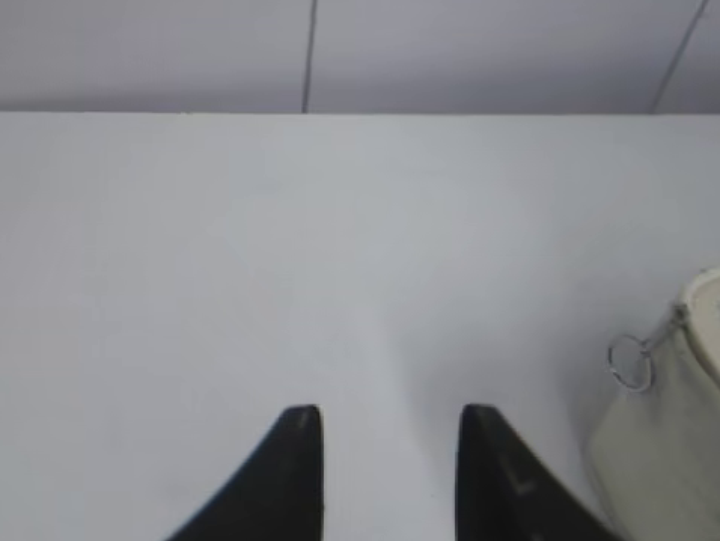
Prompt: Say how far point 65,413 is from point 693,229. Measure in centimeters. Number only.
Response: 49.2

Prompt: By how much does the camera's distance to point 342,143 exceed its distance to point 15,207 (centimeters)? Number only.
Response: 10.0

Prompt: Compare the depth of point 588,165 and point 65,413; which is closer to the camera?
Response: point 65,413

